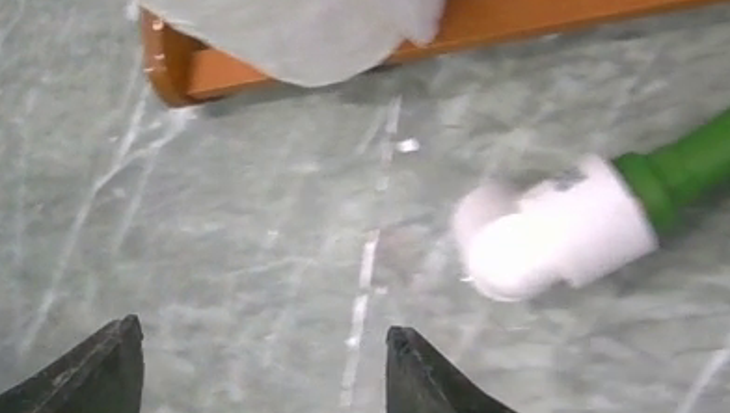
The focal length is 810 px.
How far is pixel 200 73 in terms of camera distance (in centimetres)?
36.0

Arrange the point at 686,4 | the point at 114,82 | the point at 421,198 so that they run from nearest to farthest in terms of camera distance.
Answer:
1. the point at 686,4
2. the point at 421,198
3. the point at 114,82

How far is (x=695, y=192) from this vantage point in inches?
10.53

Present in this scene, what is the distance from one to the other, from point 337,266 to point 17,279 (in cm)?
20.0

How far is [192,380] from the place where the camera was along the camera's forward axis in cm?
37.3

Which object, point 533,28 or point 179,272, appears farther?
point 179,272

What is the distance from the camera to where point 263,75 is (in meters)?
0.34

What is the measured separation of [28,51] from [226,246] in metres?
0.18

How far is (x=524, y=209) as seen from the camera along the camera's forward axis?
0.27 m

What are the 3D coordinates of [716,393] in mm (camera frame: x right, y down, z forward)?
(117, 63, 281)

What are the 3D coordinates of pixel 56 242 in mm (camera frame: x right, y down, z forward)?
(-166, 19, 421)

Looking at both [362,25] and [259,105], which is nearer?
[362,25]

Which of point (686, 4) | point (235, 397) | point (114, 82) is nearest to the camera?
point (686, 4)

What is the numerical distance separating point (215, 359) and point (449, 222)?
128 millimetres

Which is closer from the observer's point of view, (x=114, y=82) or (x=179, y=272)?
(x=179, y=272)

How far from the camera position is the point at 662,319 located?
0.954 ft

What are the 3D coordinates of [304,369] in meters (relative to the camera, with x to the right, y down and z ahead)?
(-0.027, 0.071, 0.348)

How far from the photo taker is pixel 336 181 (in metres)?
0.35

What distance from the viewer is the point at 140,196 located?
39.9cm

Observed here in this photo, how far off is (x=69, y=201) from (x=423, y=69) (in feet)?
0.68

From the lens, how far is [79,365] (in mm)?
114

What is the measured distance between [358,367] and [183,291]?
0.10m

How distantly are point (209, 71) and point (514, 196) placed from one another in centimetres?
15.0
